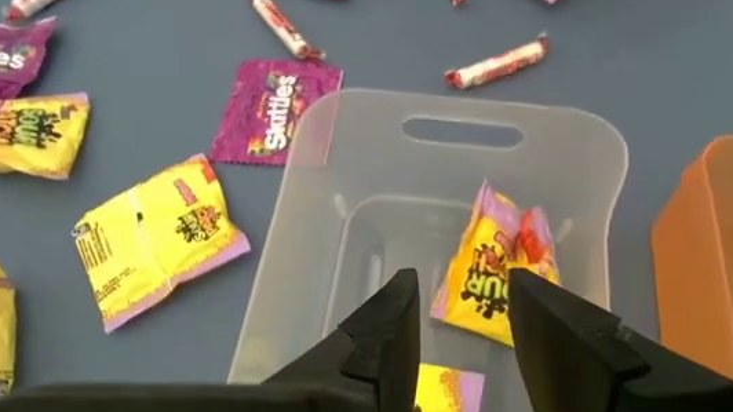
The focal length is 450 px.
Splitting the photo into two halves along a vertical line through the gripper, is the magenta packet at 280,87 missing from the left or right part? right
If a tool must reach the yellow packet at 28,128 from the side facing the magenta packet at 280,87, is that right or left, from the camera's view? right
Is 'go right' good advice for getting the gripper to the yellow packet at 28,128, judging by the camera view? no
